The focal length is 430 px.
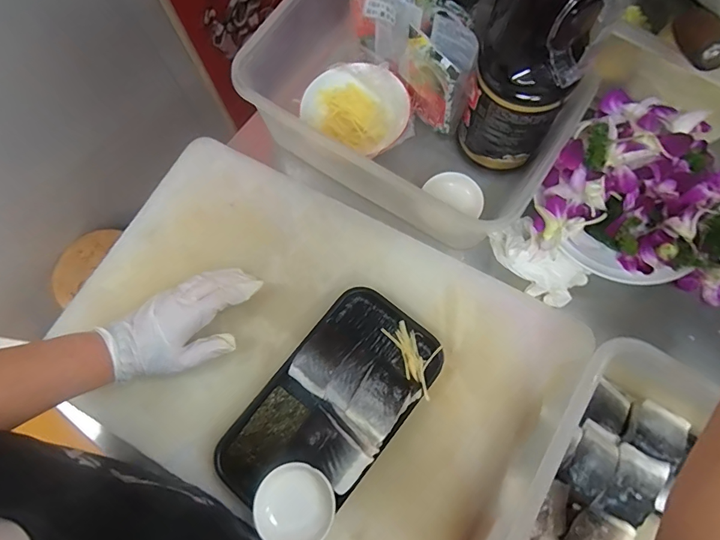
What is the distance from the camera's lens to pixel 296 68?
0.592 m

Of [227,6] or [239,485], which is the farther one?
[227,6]

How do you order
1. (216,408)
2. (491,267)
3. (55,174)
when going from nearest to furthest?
(216,408), (491,267), (55,174)

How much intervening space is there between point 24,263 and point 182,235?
0.891 m

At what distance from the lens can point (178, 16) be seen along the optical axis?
3.260 ft

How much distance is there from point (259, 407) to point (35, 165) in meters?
1.007

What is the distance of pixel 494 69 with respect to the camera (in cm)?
40.8

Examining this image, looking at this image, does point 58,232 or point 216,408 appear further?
point 58,232

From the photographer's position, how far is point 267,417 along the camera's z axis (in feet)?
1.409

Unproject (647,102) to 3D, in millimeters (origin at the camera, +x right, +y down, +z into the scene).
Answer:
(311, -181, 461)

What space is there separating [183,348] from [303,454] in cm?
16.5

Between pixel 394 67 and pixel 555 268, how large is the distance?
0.987ft

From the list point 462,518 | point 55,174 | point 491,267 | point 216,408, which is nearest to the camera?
point 462,518

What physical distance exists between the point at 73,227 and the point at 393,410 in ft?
3.653

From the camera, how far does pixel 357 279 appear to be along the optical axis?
19.75 inches

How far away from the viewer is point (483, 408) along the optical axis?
0.444m

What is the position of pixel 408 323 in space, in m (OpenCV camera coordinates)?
(0.053, 0.057, 0.459)

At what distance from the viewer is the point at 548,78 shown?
393 millimetres

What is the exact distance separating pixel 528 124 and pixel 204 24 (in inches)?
37.82

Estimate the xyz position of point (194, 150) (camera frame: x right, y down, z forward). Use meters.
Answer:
(-0.214, -0.154, 0.552)

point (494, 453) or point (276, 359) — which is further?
point (276, 359)

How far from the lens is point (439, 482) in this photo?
42.7cm

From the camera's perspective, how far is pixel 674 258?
1.449 ft
